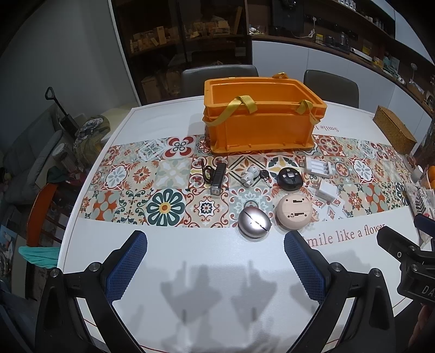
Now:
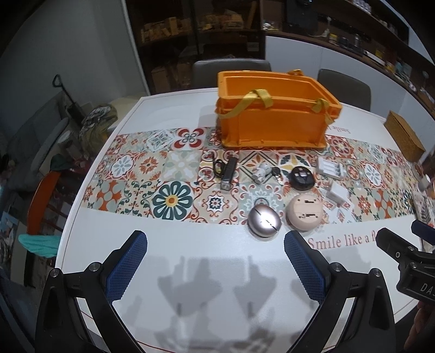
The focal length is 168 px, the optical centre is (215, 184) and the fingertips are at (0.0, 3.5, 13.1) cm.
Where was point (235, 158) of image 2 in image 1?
[223, 164]
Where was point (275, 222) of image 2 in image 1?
[265, 223]
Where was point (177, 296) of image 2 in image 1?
[179, 303]
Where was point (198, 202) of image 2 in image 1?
[190, 208]
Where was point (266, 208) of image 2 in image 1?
[255, 210]
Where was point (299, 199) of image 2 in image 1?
[287, 200]
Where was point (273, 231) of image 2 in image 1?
[263, 231]
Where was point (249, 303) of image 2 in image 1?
[253, 308]
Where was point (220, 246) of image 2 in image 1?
[214, 249]
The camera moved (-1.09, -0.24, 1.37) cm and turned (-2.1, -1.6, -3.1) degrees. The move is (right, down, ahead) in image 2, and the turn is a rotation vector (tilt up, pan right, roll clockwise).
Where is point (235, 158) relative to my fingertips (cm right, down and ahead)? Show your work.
Match in image 1: (223, 164)
Lens distortion: small
With the camera's turn undone = (223, 164) rotated by (2.1, 1.6, 3.1) degrees = (229, 158)
Disparity in x = 229 - 235 = -6 px, too small to triangulate
Estimated depth ≈ 35.6 cm
Right of the camera = (x - centre x) × depth / focal length = (235 - 215) × 35.6 / 168 = 4.2 cm
Down from the camera = (y - centre y) × depth / focal length = (158 - 184) × 35.6 / 168 = -5.5 cm
Offset = (right, down, depth) - fingertips = (4.2, -5.5, 35.6) - (0.0, 3.5, 13.1) = (4.2, -9.0, 22.5) cm
Between the fingers? no
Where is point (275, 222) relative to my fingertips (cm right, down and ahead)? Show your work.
Match in image 1: (265, 223)
Lens distortion: small
With the camera's turn undone = (265, 223) rotated by (2.1, 1.6, 3.1) degrees = (268, 220)
Disparity in x = 268 - 275 = -7 px, too small to triangulate
Estimated depth ≈ 27.0 cm
Right of the camera ≈ 10.3 cm
Down from the camera ≈ 6.5 cm
Offset = (right, down, depth) - fingertips = (10.3, 6.5, 27.0) - (0.0, 3.5, 13.1) = (10.3, 3.0, 13.9) cm
Between the fingers? no
